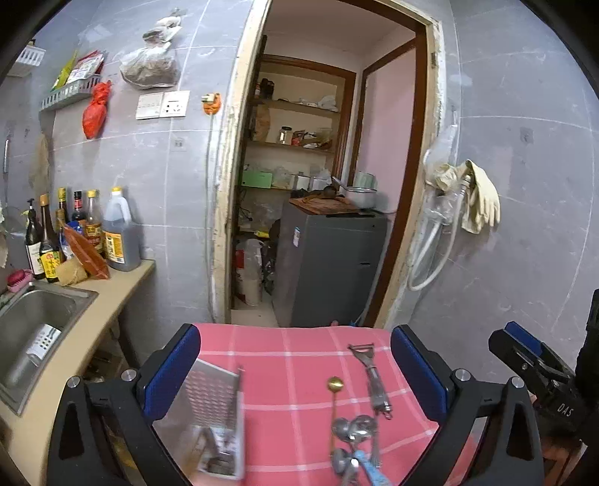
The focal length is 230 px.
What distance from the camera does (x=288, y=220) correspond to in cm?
138.1

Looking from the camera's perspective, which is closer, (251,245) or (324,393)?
(324,393)

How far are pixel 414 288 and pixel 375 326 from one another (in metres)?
0.316

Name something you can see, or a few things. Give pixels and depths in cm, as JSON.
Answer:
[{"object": "pink checked table", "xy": [285, 374], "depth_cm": 36.2}]

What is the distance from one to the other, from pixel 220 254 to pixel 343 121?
5.346 ft

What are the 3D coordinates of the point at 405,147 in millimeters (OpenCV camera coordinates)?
(604, -627, 1061)

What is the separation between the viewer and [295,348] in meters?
0.412

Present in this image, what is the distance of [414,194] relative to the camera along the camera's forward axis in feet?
2.595

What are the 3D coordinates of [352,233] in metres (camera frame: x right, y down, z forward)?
(0.296, -0.143, 1.178)

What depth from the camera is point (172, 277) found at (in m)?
0.704

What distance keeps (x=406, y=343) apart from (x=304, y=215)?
1072 mm

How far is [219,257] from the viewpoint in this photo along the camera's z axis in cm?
72.8

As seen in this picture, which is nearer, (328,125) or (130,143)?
(130,143)

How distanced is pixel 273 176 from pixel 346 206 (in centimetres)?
88.2

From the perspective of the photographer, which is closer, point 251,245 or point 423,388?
point 423,388

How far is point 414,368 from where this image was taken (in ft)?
0.263

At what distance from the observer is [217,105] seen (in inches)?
20.37

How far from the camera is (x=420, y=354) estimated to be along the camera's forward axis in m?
0.080
